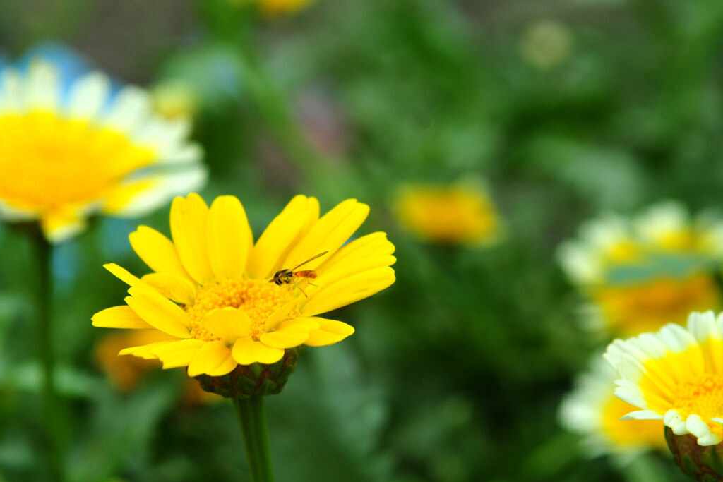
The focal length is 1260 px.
- Pick the nearer of the flower center disc located at (x=240, y=300) and the green flower stem located at (x=48, y=379).
(a) the flower center disc
(b) the green flower stem
- a
- Determine the length of the flower center disc located at (x=240, y=300). Report lengths in centimetres.
- 1.5 centimetres.
- Estimate the distance from the camera to the yellow daisy flower located at (x=52, y=148).
(a) 44.1 centimetres
(b) 12.4 centimetres
(c) 23.4 centimetres
- c
- Between the green flower stem located at (x=48, y=379) and the flower center disc located at (x=240, y=300), what's the distance?
(a) 6.2 centimetres
(b) 4.1 centimetres
(c) 2.8 centimetres
(d) 1.8 centimetres
- a
